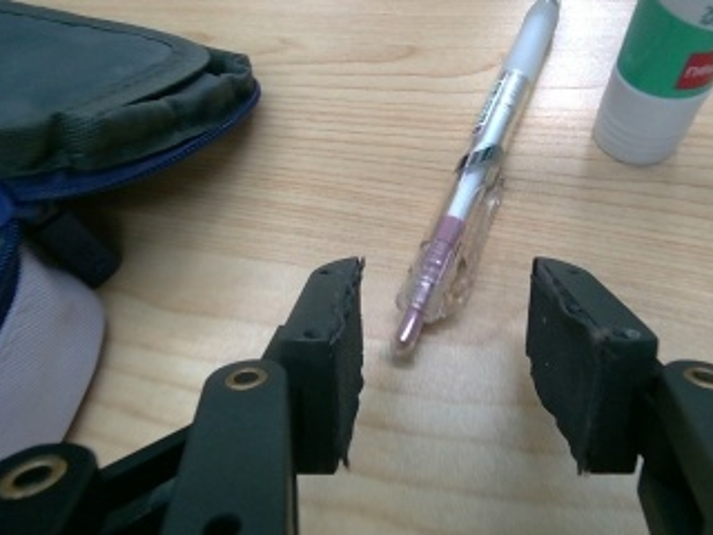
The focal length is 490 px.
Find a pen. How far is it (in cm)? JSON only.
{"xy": [435, 290], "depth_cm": 12.3}
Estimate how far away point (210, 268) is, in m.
0.140
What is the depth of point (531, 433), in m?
0.111
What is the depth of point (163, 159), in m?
0.122
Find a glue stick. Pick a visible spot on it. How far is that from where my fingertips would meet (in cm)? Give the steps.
Where the fingertips would meet: at (445, 295), depth: about 11.2 cm
Glue stick: at (685, 32), depth: about 10.7 cm
Forward = object depth - fingertip depth = 10.7 - 11.2 = -0.5 cm
Right of the fingertips: about 5.3 cm
Down from the fingertips: about -5.9 cm
Total distance = sqrt(forward^2 + right^2 + down^2) = sqrt((-0.5)^2 + 5.3^2 + (-5.9)^2) = 7.9 cm
